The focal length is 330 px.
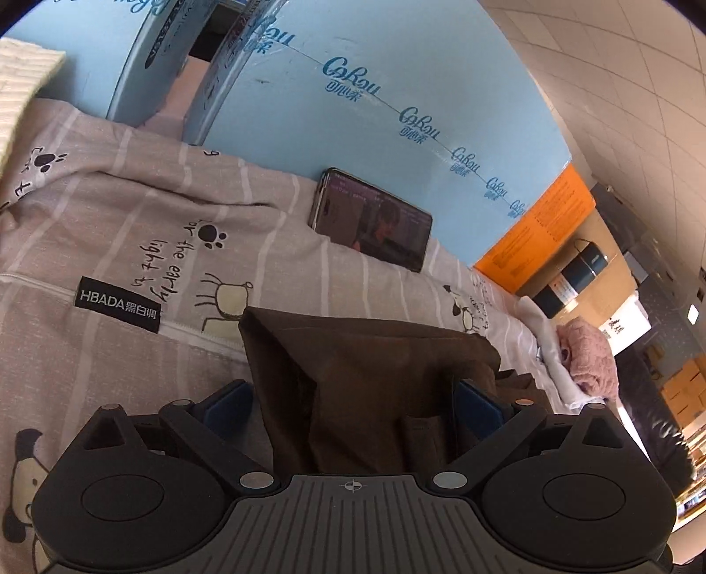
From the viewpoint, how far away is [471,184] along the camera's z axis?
37.2 centimetres

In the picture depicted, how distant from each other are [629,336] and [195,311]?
49.24 inches

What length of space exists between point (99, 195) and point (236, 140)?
12.2cm

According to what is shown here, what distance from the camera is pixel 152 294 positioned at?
14.6 centimetres

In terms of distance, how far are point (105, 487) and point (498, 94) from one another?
40.4 cm

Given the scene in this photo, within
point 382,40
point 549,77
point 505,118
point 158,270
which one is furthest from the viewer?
point 549,77

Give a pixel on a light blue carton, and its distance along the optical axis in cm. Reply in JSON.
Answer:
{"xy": [353, 88], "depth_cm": 22.8}

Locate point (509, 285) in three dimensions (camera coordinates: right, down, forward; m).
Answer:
(0.339, -0.040, 0.669)

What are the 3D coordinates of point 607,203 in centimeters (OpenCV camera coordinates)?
(469.6, -185.9, 458.3)

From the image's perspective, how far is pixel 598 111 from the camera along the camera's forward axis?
2.67m

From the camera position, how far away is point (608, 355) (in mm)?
494

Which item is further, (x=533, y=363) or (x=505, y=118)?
(x=533, y=363)

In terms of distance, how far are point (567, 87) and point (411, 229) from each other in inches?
175.94

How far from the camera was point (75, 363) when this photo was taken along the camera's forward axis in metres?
0.10

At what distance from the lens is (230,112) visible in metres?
0.20

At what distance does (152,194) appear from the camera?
0.16 meters

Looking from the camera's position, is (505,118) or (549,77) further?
(549,77)

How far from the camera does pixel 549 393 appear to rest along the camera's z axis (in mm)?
401
